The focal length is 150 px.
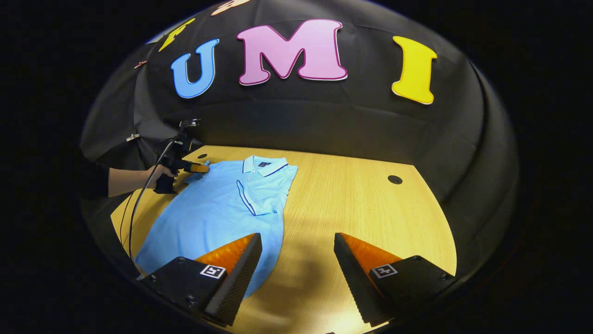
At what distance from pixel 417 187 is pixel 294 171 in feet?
1.378

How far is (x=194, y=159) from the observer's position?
2.030 feet

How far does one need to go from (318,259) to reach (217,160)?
0.584 meters

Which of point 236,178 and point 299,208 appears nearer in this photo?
point 299,208

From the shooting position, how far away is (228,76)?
397mm

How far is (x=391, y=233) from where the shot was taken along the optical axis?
0.795ft

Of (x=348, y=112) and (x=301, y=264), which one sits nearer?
(x=301, y=264)

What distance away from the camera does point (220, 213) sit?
0.314 meters

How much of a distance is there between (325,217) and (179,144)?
44.6 cm

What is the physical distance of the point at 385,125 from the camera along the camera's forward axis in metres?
0.423

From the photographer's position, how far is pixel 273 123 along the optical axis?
53.1cm

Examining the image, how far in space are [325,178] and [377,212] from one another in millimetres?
194

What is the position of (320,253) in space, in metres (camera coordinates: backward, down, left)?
(-0.227, 0.168, -0.042)

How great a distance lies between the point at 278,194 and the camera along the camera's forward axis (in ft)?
1.270

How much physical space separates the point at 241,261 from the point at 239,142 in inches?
26.02

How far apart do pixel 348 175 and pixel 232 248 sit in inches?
16.33

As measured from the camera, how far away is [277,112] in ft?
1.606

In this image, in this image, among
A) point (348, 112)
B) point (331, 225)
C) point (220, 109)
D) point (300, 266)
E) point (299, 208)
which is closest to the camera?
point (300, 266)

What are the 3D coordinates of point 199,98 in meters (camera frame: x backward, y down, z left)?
(-0.469, -0.359, 0.424)

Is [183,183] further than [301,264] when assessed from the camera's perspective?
Yes

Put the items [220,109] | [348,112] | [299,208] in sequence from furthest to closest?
[220,109] > [348,112] > [299,208]

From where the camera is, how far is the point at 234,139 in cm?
65.0

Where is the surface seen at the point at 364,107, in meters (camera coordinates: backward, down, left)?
(-0.402, -0.229, -0.217)
